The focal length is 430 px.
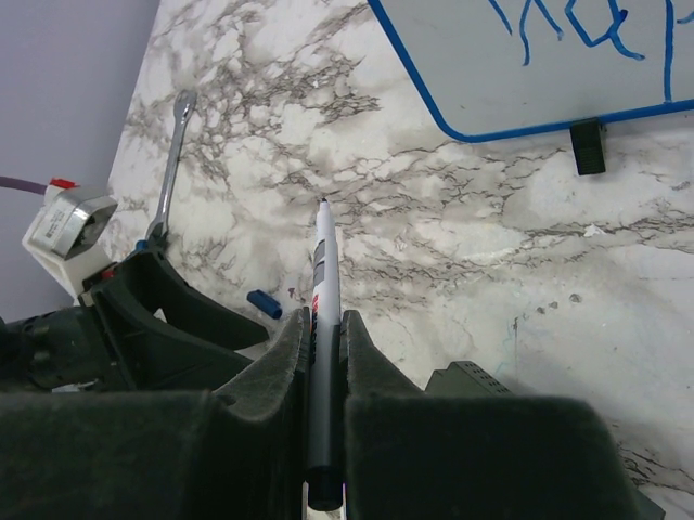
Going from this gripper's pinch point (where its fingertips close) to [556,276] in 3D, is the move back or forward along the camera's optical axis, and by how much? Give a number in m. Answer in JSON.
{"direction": "forward", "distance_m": 0.086}

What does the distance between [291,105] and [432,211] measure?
0.676ft

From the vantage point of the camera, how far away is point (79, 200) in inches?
10.55

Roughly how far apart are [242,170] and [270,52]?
0.132 m

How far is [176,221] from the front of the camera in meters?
0.528

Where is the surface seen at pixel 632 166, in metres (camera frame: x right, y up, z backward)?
(0.148, 0.051, -0.220)

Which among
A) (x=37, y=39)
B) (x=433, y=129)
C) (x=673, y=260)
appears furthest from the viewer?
(x=37, y=39)

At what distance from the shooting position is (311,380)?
110 mm

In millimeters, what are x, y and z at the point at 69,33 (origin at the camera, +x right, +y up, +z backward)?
(-437, 359, -654)

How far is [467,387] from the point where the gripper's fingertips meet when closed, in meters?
0.093

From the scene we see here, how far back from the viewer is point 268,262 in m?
0.399

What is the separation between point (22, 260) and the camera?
0.686 meters

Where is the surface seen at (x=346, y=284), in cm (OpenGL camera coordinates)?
(-0.3, -1.7, -33.3)

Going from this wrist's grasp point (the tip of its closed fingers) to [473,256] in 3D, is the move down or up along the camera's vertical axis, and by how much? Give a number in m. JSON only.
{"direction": "up", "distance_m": 0.024}

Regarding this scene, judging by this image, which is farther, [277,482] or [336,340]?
[336,340]

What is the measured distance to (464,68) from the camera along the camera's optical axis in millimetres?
218

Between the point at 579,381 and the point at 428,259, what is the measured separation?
116mm

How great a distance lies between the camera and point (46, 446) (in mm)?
33

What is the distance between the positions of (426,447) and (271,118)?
442 millimetres

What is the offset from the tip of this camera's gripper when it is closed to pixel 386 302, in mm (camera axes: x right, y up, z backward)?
(32, -9, -156)

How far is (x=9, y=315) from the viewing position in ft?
2.278

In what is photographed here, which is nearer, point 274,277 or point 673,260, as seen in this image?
point 673,260

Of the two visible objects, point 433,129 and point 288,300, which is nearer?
point 433,129

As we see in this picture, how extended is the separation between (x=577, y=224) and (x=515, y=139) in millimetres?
68

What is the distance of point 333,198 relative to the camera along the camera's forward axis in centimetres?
35.8

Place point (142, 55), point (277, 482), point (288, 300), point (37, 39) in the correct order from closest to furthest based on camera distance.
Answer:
point (277, 482), point (288, 300), point (37, 39), point (142, 55)

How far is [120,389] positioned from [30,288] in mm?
575
